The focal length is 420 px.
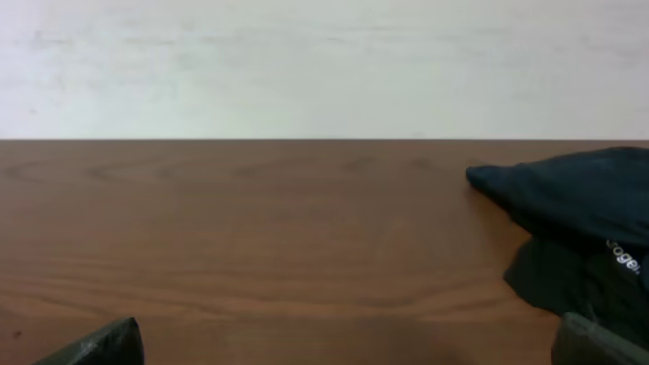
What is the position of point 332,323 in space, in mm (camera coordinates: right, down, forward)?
(7, 107, 314)

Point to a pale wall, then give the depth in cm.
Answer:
[349, 44], 55.6 cm

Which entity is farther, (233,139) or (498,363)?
(233,139)

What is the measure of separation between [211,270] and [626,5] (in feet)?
1.900

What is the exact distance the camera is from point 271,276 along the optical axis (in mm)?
363

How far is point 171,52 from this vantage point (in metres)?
0.578

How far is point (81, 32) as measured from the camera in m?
0.577

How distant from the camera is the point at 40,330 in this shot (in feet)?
1.048

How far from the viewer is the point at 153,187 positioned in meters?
0.512

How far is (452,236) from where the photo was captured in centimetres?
40.4

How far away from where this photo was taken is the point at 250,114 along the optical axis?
61.1 cm

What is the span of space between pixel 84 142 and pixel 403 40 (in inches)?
19.22

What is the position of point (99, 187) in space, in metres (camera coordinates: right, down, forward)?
(-0.271, 0.007, 0.516)

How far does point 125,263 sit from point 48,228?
0.391ft

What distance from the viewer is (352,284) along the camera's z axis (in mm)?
350

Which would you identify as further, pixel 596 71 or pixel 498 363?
pixel 596 71

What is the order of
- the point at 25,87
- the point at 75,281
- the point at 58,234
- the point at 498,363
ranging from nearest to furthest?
the point at 498,363 → the point at 75,281 → the point at 58,234 → the point at 25,87

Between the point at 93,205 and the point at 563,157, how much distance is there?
1.762 feet
